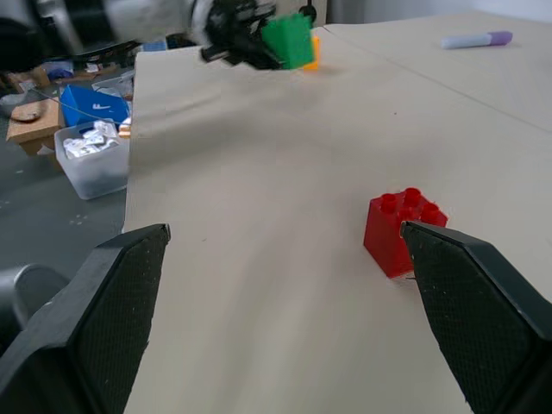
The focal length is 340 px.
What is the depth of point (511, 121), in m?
0.341
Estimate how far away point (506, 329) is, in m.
0.061
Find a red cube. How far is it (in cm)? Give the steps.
Location: (390, 210)
Endpoints: (374, 258), (421, 195)
Span in pixels = √((421 - 374)² + (258 - 195)²) = 79 px
Real span ≈ 4.6 cm
Depth = focal length · real span / span in pixels = 340 · 4.6 / 79 = 19.8 cm
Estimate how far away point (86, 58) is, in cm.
34.9
